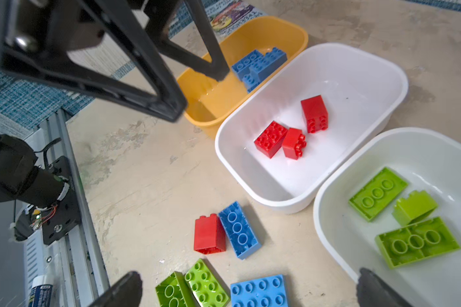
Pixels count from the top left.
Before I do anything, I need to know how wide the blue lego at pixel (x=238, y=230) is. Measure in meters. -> About 0.031 m, judging by the image.
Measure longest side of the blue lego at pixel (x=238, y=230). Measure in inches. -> Probably 2.6 in.
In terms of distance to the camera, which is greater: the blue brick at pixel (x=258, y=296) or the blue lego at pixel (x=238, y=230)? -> It would be the blue lego.
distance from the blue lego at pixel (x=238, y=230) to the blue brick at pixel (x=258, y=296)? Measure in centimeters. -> About 7.7 cm apart.
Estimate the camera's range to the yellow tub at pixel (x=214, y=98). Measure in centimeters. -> Maybe 45.6 cm.
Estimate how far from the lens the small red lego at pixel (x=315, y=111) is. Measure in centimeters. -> I'd say 32.7 cm.
